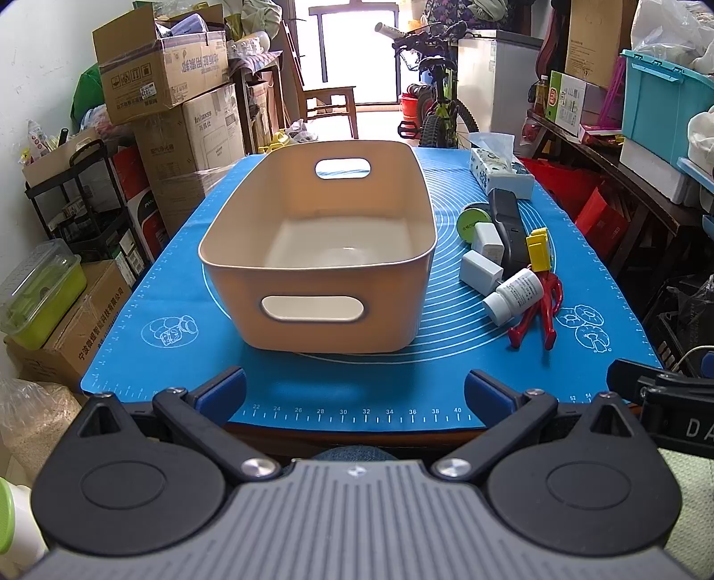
| range to the surface at (541,284) | 34.4 cm. |
| depth at the surface at (415,572) | 3.4 cm. |
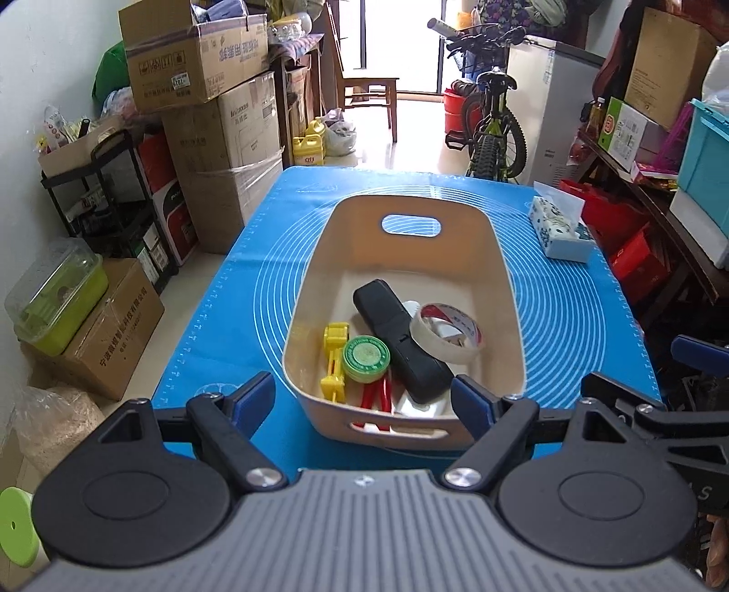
| range to the surface at (569,165) | 126.1 cm. |
| depth at the surface at (563,341) | 41.7 cm. |
